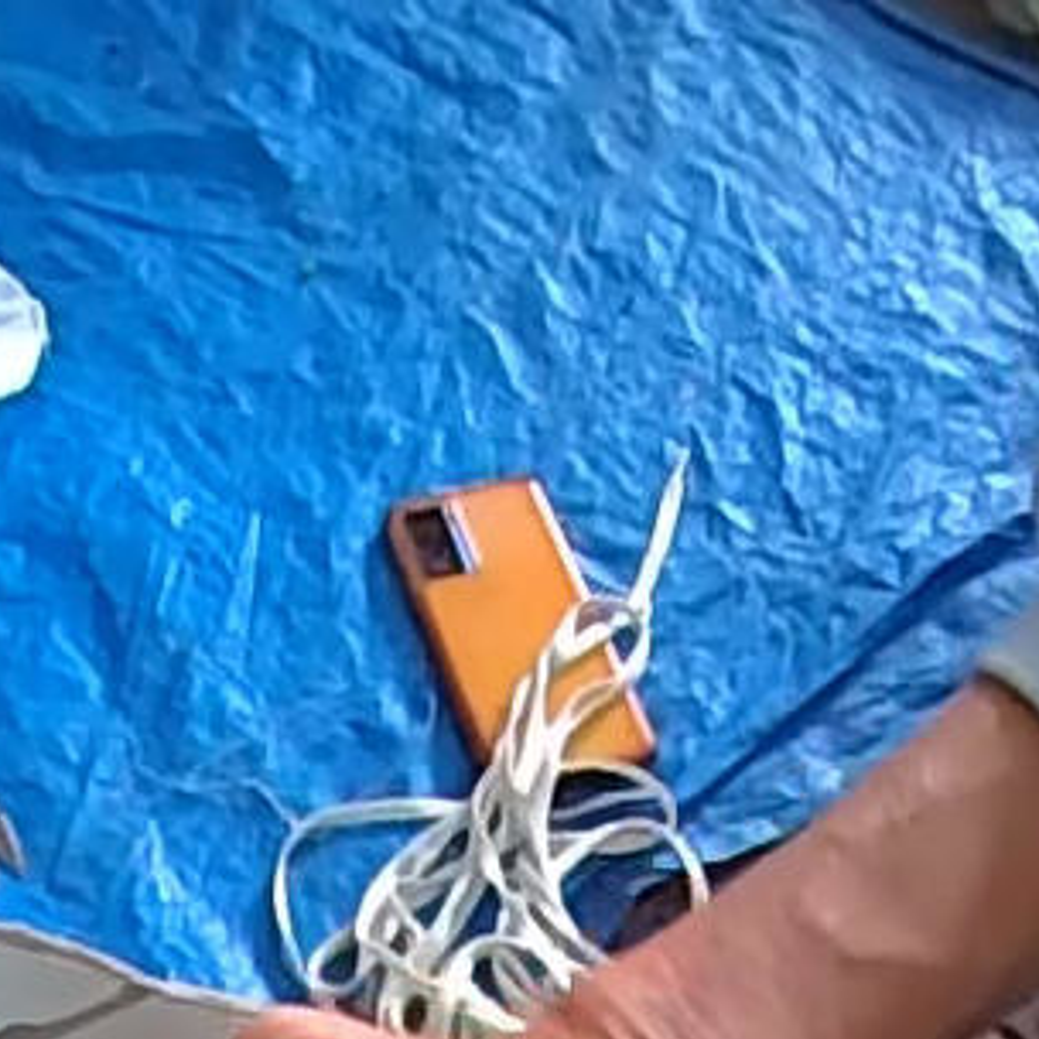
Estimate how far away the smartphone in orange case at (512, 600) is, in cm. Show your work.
Edges: (462, 486), (579, 761)
Physical size ≈ 13.3 cm
Size in pixels = √((579 - 462)² + (761 - 486)²) = 299 px
Focal length ≈ 2030 px
Distance from the camera = focal length × physical size / size in pixels = 2030 × 13.3 / 299 = 90.3 cm
